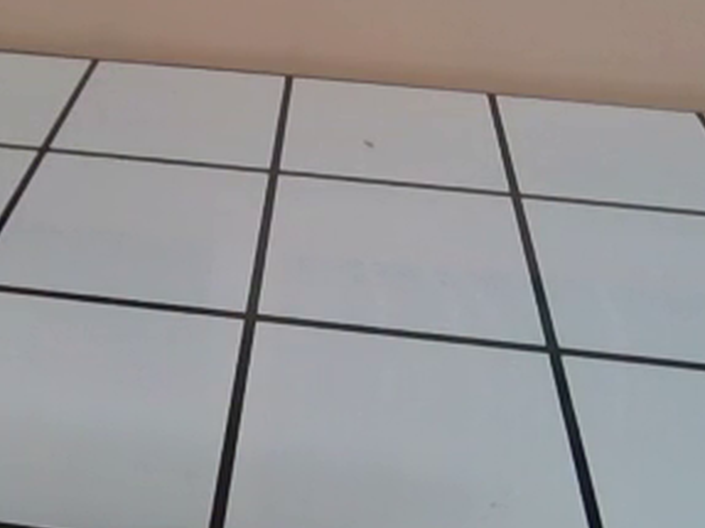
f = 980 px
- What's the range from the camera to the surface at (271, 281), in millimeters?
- 347 mm
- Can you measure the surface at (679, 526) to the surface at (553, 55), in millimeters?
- 276 mm
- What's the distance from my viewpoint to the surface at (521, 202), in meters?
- 0.413 m
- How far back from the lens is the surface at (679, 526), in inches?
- 10.9 in
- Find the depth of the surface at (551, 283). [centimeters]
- 36.6 cm
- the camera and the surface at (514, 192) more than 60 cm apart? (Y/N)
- N
